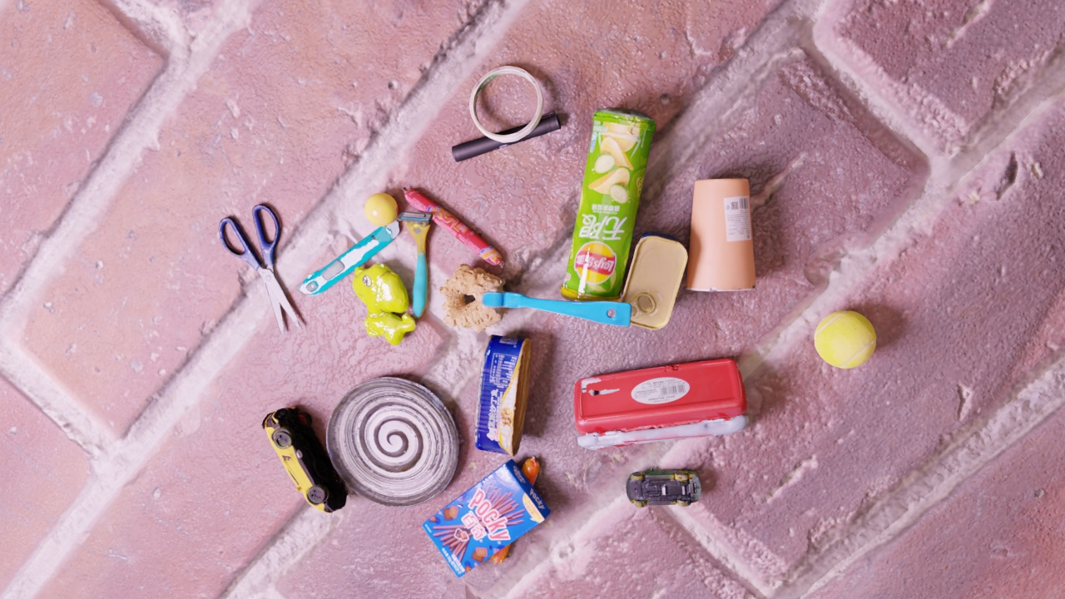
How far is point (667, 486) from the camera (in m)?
0.925
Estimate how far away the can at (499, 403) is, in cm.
93.1
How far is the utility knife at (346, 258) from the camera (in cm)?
95.7
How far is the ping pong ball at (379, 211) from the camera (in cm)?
92.3
